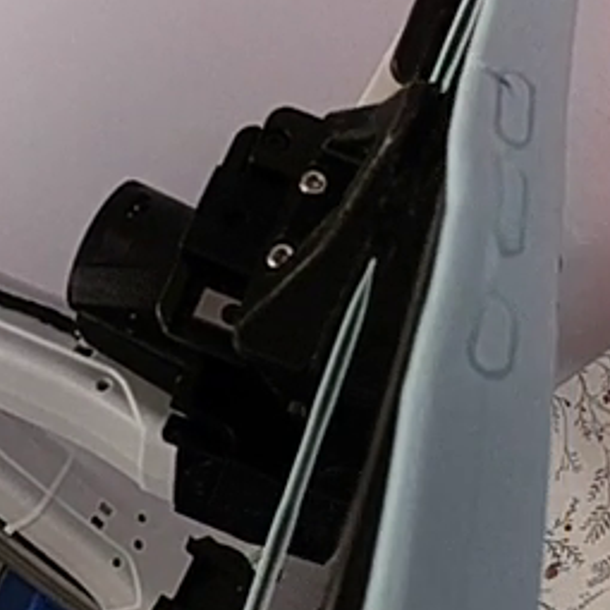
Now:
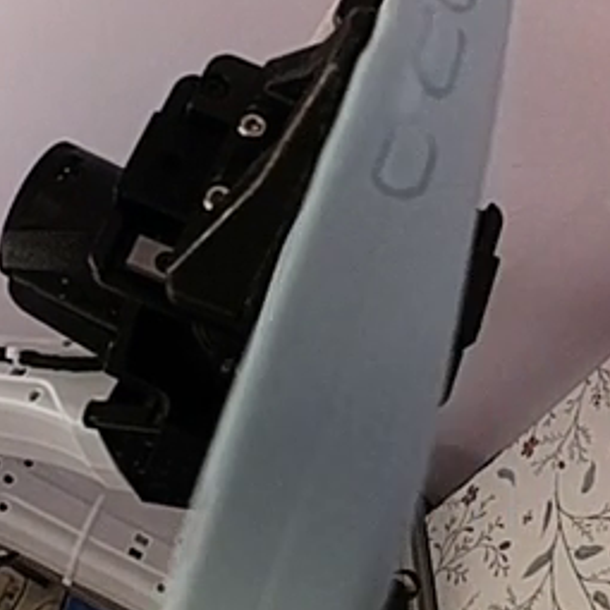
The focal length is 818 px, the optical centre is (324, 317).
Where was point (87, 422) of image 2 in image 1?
moved
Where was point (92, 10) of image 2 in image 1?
out of view
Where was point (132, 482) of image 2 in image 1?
moved
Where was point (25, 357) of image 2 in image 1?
moved
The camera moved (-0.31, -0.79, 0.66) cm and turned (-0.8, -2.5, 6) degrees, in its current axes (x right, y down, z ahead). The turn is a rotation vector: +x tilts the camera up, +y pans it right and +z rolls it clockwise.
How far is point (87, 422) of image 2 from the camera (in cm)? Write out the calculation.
Match in image 1: it moved, so can't triangulate
Estimated depth ≈ 33.5 cm
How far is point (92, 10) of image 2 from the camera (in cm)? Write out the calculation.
Match in image 1: out of view, so can't triangulate
Estimated depth ≈ 55.5 cm
